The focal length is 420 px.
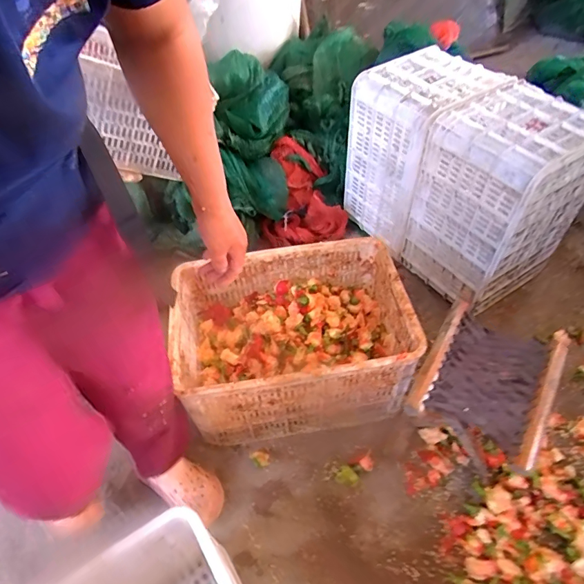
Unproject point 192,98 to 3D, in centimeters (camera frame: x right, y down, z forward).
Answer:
(-10.9, -21.2, 45.7)

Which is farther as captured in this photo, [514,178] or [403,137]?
[403,137]

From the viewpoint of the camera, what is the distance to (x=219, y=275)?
0.62 meters

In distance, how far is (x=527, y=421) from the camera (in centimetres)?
76.5

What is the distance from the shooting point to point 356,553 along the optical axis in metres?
0.90

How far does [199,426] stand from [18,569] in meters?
0.50

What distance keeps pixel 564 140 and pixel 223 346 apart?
38.58 inches

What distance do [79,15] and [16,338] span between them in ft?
1.15

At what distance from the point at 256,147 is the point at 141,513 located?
124.2 centimetres

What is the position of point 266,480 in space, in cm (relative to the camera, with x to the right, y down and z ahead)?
(-6.3, 45.8, 101.1)

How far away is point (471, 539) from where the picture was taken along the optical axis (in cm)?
88.5

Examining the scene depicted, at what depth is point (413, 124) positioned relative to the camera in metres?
1.11

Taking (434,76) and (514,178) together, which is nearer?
(514,178)

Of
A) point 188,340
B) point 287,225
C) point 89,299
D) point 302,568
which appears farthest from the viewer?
point 287,225

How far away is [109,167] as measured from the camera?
449mm

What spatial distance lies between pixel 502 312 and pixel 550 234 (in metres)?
0.35

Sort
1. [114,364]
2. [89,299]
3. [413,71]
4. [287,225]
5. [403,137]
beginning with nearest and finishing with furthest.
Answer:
1. [89,299]
2. [114,364]
3. [403,137]
4. [413,71]
5. [287,225]

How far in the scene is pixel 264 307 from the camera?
1100mm

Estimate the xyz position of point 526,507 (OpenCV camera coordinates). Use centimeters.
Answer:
(51.3, 47.1, 91.3)

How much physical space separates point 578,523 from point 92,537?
3.504ft

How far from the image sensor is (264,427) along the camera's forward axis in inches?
40.26

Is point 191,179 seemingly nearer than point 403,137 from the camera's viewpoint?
Yes

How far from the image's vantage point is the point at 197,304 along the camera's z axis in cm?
116.3
